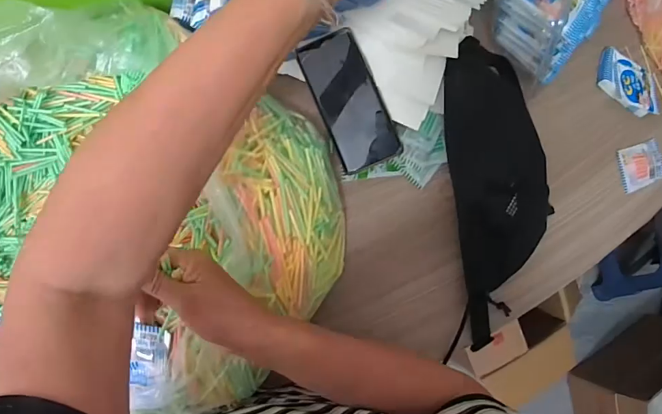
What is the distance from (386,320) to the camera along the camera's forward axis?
47.8 centimetres

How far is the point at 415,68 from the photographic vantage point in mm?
471

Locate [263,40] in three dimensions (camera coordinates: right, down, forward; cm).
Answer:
(-3.7, -9.2, 21.8)

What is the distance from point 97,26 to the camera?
389 mm

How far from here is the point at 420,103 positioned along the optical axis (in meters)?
0.483

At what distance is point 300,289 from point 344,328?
0.296 ft

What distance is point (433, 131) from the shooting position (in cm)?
50.2

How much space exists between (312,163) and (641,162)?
0.515 meters

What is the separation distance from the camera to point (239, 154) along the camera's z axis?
0.424 metres

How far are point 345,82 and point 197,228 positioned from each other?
410mm

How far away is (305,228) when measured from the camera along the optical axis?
1.412 ft

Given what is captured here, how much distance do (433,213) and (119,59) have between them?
0.397 m

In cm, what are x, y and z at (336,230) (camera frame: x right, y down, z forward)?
(0.6, 2.7, 47.0)

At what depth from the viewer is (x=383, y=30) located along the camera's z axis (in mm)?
460

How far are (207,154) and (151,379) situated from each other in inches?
11.45

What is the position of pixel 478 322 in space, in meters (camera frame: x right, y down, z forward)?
(0.181, 0.145, 0.481)

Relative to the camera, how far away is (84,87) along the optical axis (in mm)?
408

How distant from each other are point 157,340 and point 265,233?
0.525 ft
